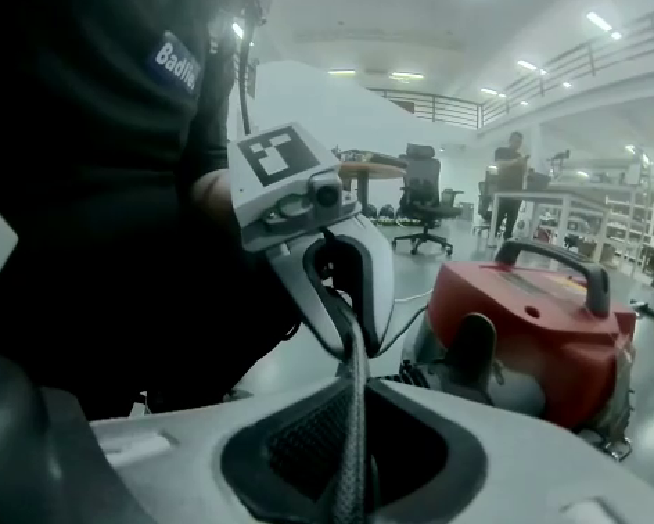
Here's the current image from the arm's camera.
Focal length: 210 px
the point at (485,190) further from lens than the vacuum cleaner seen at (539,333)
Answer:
Yes.
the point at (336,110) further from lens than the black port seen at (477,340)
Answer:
Yes.
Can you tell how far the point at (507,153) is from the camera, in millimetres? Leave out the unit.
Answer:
1722
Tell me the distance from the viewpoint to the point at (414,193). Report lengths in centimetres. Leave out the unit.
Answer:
181
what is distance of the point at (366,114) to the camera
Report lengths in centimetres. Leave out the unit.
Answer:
318
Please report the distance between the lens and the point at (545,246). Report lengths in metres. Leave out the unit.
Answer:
0.15
